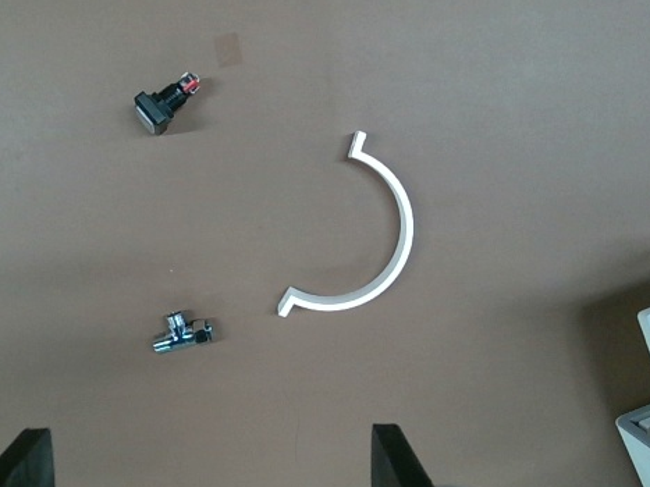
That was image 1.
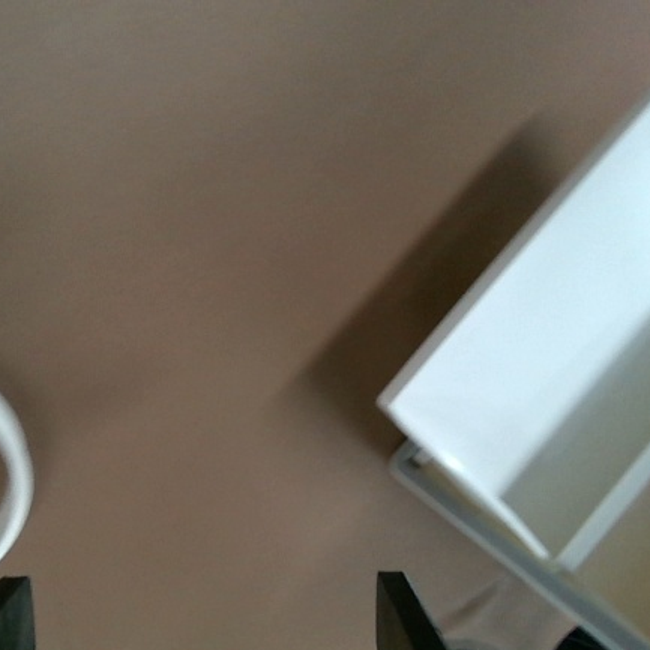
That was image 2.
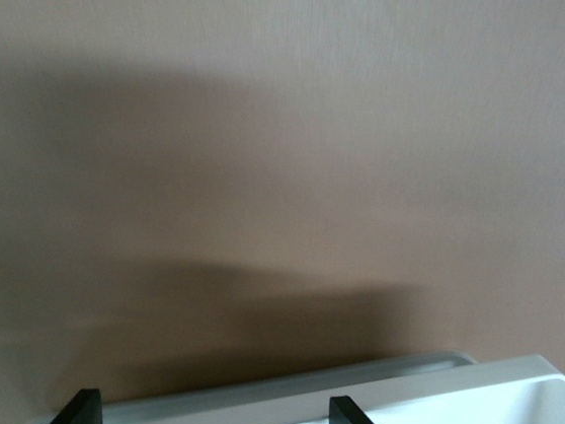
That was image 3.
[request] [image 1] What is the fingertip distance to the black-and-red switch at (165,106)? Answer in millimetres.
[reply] 377mm
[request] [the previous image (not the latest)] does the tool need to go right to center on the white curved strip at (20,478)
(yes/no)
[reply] No
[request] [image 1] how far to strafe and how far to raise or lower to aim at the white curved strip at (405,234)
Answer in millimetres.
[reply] 161mm to the right; 30mm up
